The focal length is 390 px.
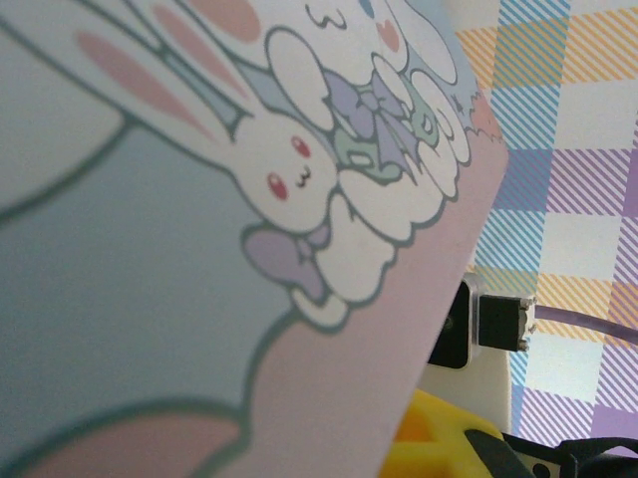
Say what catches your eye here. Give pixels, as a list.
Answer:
- tin box [200, 250]

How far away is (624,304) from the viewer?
0.52m

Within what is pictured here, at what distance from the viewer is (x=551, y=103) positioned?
0.54 metres

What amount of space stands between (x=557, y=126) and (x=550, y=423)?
430 mm

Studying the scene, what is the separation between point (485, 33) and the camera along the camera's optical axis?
0.57m

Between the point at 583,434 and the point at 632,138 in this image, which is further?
the point at 583,434

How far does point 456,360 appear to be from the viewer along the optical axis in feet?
0.57

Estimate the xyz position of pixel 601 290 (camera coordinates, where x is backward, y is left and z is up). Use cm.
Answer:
(-53.0, -39.5, -6.8)

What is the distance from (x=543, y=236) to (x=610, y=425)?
0.28 meters

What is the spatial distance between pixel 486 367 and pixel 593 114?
507 mm

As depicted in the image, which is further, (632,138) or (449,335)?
(632,138)

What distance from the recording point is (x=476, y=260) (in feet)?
1.98

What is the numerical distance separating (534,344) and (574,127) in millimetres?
312

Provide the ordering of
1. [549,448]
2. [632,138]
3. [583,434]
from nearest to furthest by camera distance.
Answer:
[549,448]
[632,138]
[583,434]

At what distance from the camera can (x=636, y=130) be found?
499 mm

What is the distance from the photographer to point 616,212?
1.692ft

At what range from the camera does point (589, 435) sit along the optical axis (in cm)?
54.9

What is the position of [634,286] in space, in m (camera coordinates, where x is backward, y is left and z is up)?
(-0.513, -0.425, -0.061)
